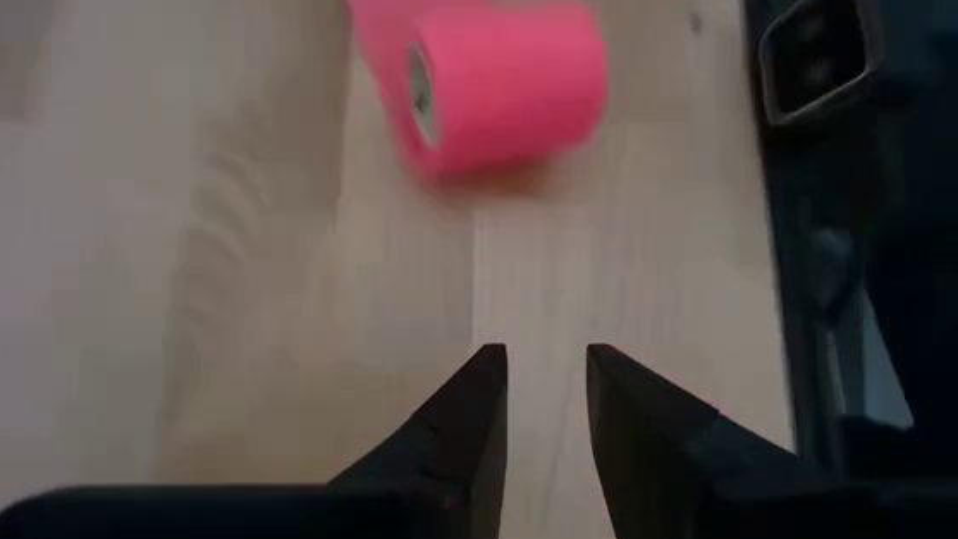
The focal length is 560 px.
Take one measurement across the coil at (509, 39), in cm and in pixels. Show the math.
Real size ≈ 7.5 cm
Edges: (375, 78), (593, 15)
Size in pixels = √((593 − 375)² + (78 − 15)²) = 227 px
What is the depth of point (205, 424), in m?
0.153
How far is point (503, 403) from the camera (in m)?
0.084
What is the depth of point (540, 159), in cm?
19.9
